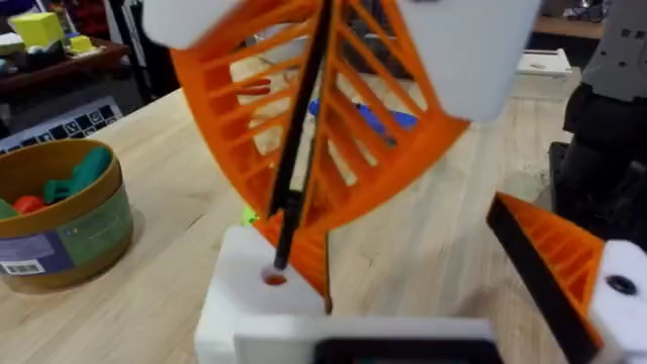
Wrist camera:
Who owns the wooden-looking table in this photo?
I can't tell who owns the table from the photo.
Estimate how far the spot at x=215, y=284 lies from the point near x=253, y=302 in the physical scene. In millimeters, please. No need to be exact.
~13mm.
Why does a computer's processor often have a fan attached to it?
The fan carries heat away so the processor doesn't overheat.
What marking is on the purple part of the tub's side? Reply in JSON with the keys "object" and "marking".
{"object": "tub", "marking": "barcode on a white label"}
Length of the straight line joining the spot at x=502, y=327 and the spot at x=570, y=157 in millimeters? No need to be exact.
~234mm.
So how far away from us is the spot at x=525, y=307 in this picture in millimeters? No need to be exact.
~329mm.
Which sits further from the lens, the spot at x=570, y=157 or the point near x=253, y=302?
The spot at x=570, y=157.
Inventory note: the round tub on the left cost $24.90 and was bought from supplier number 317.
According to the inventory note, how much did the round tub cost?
$24.90
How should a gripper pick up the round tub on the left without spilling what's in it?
Grip it gently by its rim or sides and keep it upright while lifting.
